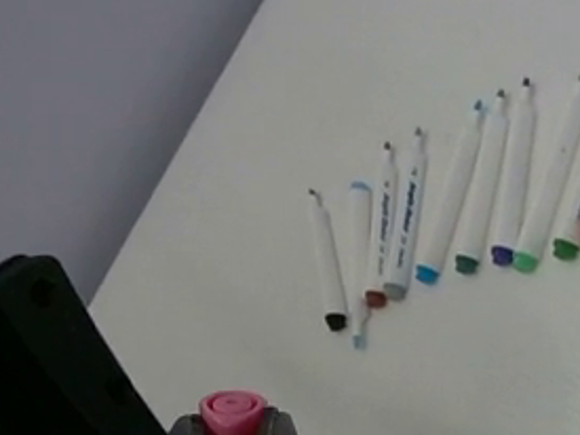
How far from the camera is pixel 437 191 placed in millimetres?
492

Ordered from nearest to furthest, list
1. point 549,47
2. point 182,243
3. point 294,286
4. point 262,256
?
point 549,47 < point 294,286 < point 262,256 < point 182,243

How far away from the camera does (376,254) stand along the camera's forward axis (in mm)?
499

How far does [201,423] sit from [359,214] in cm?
40.2

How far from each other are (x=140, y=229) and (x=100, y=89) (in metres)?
0.12

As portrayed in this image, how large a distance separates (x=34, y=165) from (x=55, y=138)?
0.03 meters

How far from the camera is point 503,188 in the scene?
0.45m

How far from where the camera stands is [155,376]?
2.009 ft

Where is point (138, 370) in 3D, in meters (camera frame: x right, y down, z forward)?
(-0.118, 0.118, 0.632)

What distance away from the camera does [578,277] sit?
0.40 meters

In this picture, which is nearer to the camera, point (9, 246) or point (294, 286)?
point (294, 286)

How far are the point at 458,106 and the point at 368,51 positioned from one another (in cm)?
11.0

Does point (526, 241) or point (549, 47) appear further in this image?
point (549, 47)

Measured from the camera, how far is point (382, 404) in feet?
1.48

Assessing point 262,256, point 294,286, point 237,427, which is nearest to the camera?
point 237,427

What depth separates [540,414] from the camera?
38.3 cm

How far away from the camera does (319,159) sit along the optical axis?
1.914 feet

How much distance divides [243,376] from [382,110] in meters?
0.20

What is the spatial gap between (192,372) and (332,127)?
197 millimetres

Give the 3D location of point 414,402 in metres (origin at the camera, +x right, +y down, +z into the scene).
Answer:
(0.066, 0.098, 0.437)

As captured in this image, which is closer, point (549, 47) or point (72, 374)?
point (72, 374)

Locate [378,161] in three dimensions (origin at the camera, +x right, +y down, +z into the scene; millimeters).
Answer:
(56, -34, 539)

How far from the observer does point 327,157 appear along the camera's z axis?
22.78 inches
